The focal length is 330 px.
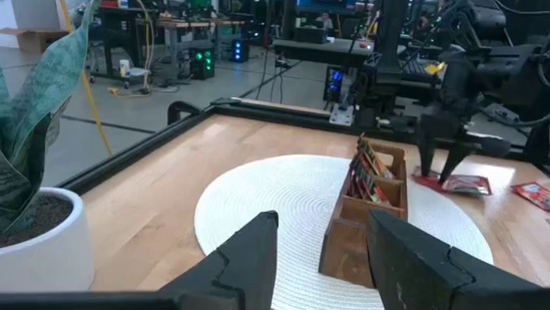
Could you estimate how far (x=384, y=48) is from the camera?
65.5 centimetres

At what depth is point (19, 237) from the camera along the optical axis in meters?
0.273

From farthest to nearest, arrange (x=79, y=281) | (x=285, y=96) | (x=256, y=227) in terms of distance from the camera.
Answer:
(x=285, y=96)
(x=79, y=281)
(x=256, y=227)

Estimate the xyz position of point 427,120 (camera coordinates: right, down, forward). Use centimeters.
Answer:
(22.5, -5.0, 46.9)

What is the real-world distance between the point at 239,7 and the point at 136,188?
4.430 metres

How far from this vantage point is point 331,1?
1149mm

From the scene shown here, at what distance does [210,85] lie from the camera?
4.013 meters

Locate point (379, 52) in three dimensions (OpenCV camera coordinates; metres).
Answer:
(0.216, -0.211, 0.664)

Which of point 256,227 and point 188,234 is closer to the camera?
point 256,227

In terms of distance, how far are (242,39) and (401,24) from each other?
419.5 cm

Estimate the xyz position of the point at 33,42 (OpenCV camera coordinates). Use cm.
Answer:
(-295.4, -137.4, 409.7)

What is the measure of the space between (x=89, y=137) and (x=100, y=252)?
2.479 m

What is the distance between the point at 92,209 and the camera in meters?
0.422

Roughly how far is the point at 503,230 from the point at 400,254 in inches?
17.90

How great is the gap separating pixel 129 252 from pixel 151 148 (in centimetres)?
26.3

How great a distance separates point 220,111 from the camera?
807mm

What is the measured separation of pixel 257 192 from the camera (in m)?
0.480

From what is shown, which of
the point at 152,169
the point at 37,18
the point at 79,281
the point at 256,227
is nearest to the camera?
the point at 256,227

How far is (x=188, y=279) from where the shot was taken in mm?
62

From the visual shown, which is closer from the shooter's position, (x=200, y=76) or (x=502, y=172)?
(x=502, y=172)

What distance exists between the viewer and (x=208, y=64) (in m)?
4.153

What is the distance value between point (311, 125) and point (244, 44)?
411.5cm
